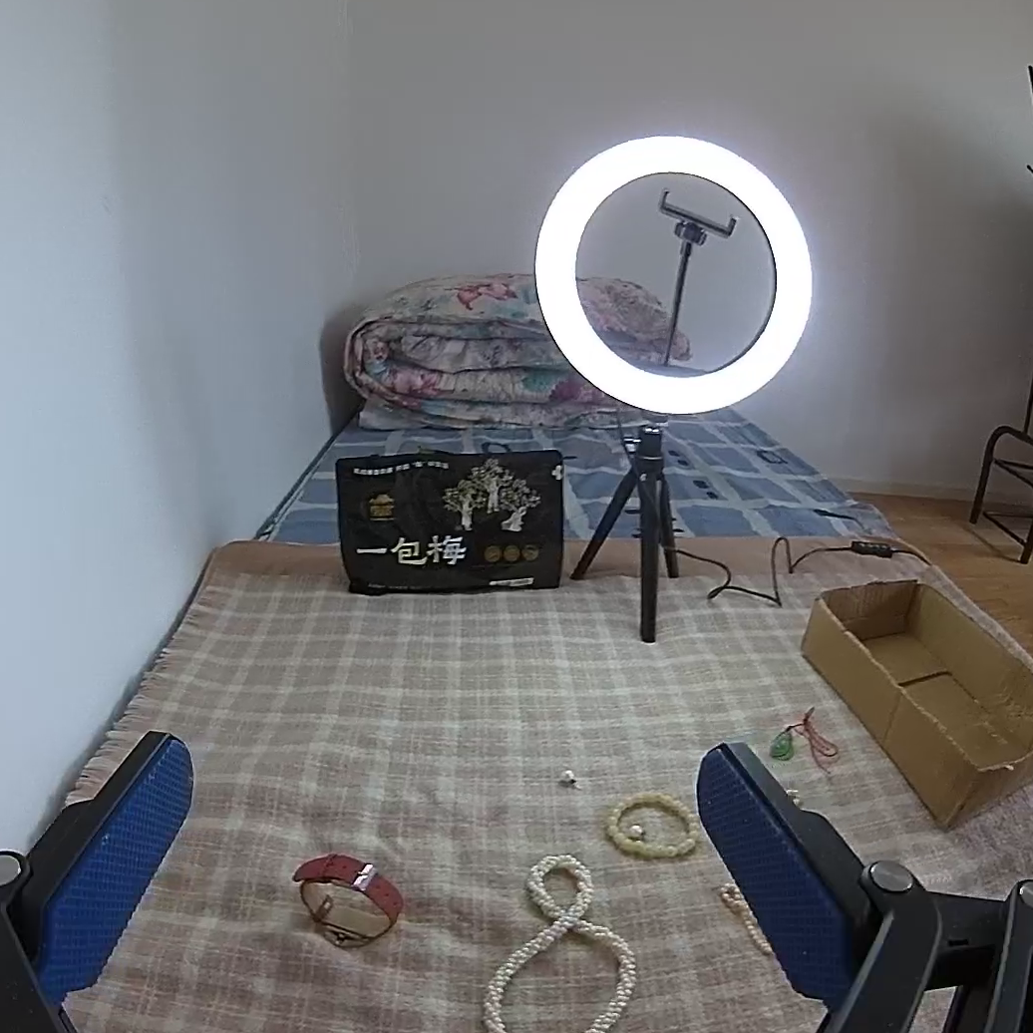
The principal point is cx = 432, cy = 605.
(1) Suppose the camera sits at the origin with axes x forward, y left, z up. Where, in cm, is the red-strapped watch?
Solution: (30.0, 4.9, -18.4)
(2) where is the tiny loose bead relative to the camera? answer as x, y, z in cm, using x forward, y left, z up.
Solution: (40.8, -9.2, -14.9)
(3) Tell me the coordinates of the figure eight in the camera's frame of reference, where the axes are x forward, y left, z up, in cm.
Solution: (28.2, -6.8, -21.9)
